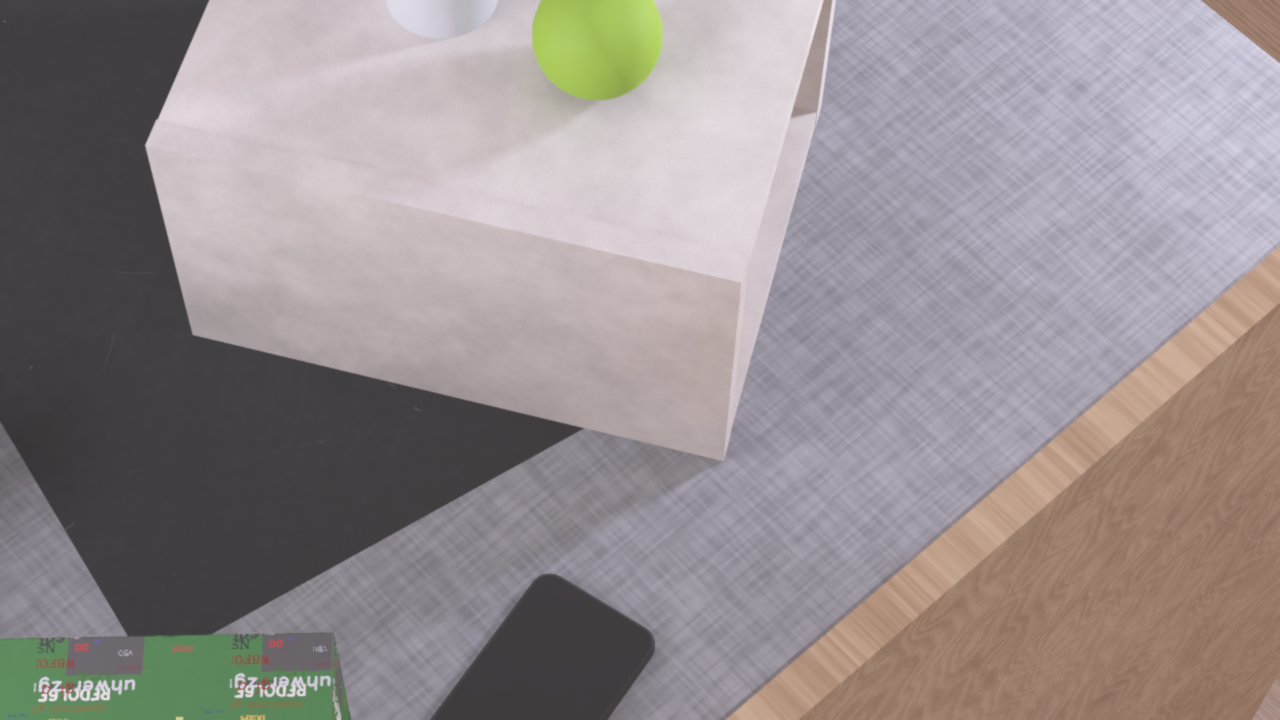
* **camera depth of the spot at pixel <388, 238> (meters):** 1.35
* **the spot at pixel <534, 394> depth value (meters):** 1.45
* **the spot at pixel <620, 479> z-depth (meters):** 1.46
* **the spot at pixel <1029, 657> z-depth (meters):** 1.34
* **the spot at pixel <599, 258> observed depth (meters):** 1.31
* **depth of the spot at pixel <485, 512> (meters):** 1.44
* **Euclidean distance the spot at pixel <1029, 657> to the spot at pixel <599, 258> (meters):** 0.30
